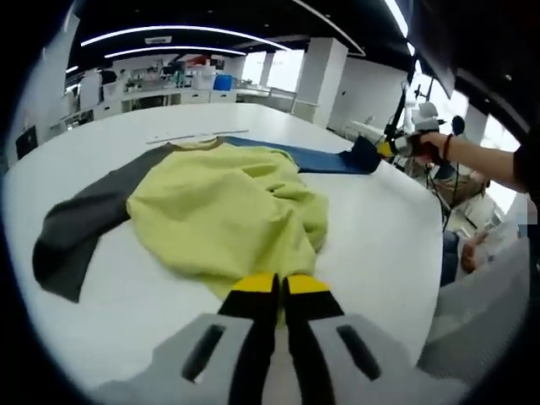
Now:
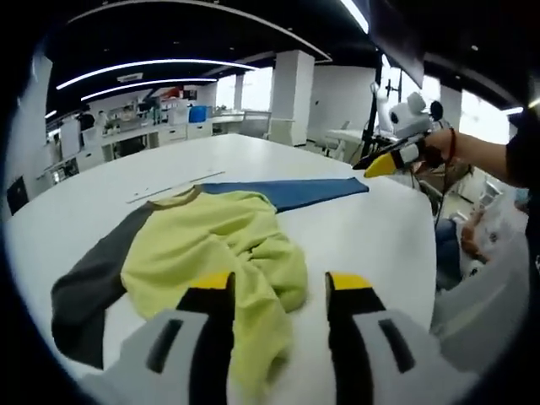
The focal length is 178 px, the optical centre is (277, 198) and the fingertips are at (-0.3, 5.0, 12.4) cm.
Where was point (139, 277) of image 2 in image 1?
[148, 204]
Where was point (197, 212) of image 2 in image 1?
[220, 156]
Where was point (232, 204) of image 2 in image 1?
[256, 155]
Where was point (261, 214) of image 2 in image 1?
[284, 166]
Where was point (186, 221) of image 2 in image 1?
[207, 162]
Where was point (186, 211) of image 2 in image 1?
[207, 154]
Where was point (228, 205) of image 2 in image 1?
[251, 155]
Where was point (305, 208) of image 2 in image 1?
[324, 175]
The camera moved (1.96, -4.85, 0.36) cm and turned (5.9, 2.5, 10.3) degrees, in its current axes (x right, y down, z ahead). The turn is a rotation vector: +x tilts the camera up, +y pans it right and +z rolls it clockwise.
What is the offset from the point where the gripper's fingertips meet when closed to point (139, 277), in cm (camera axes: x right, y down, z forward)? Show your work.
Same point in image 1: (148, 204)
Lens distortion: too large to triangulate
Estimated depth ≈ 16.2 cm
Right of the camera ≈ -18.0 cm
Down from the camera ≈ 10.3 cm
Offset = (right, down, depth) − fingertips = (-18.0, 10.3, 16.2) − (-0.3, 5.0, 12.4) = (-17.7, 5.3, 3.8) cm
Between the fingers? no
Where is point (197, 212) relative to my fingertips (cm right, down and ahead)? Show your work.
Same point in image 1: (220, 156)
Lens distortion: too large to triangulate
Estimated depth ≈ 30.3 cm
Right of the camera ≈ -14.7 cm
Down from the camera ≈ 2.6 cm
Offset = (right, down, depth) − fingertips = (-14.7, 2.6, 30.3) − (-0.3, 5.0, 12.4) = (-14.4, -2.4, 17.9) cm
Between the fingers? no
